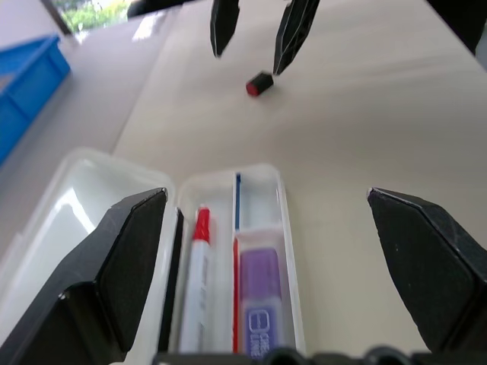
Looking through the camera, the lid located at x=259, y=264 is about 8.0 inches away.
For the lid located at x=259, y=264, the width is 1.0 inches.
